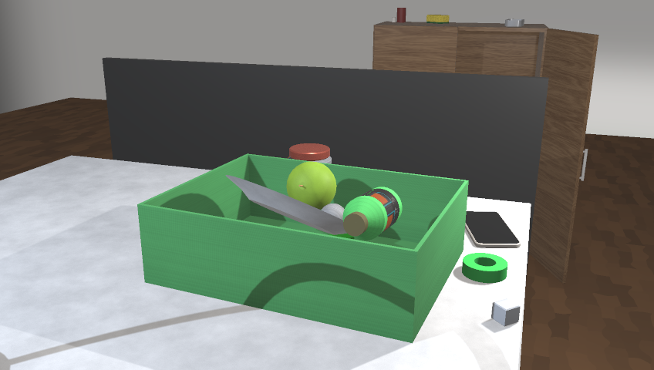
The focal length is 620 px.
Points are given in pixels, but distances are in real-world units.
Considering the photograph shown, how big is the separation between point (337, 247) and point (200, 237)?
200mm

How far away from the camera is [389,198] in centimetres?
86.4

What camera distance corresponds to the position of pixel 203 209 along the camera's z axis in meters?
1.005

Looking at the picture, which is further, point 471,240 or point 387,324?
point 471,240

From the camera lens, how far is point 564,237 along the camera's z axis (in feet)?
8.119

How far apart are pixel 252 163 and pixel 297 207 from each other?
0.936 feet

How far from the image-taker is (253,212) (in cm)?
114.7

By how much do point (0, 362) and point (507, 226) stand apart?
0.801 metres

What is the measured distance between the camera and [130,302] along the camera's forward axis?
33.03 inches

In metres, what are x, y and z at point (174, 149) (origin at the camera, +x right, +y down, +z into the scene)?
(-0.411, -0.097, 1.667)

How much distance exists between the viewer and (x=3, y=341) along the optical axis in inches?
29.41

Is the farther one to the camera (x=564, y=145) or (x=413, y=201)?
(x=564, y=145)

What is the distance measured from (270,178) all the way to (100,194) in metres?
0.399

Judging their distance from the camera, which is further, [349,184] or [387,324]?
[349,184]

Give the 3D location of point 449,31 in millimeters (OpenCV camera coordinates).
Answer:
(520, -651, 2630)

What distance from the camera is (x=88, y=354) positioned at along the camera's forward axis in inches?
28.39

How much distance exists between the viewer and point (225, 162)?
1628 millimetres
